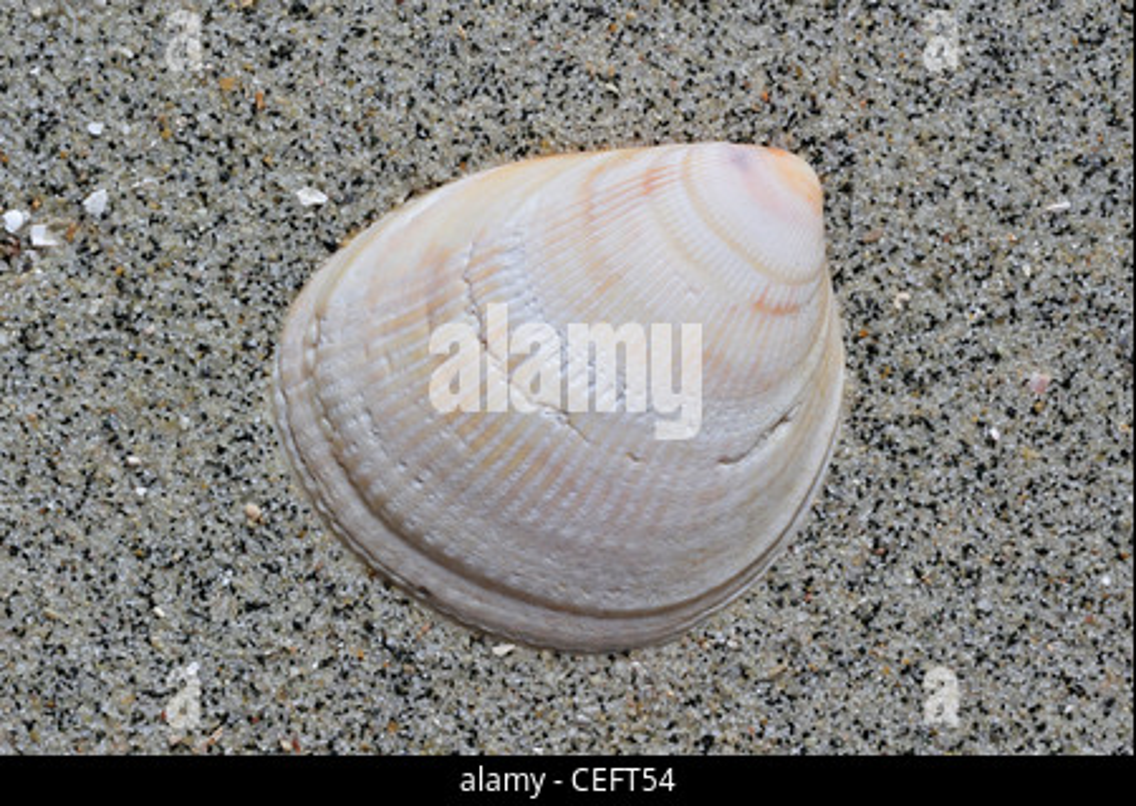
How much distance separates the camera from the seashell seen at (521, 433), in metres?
0.120m
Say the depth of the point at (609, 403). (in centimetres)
11.9cm
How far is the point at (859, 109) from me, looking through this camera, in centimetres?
13.1cm
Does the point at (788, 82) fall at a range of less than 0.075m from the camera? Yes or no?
No
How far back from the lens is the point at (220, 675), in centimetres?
12.6cm
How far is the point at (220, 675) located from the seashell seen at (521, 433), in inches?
1.1in
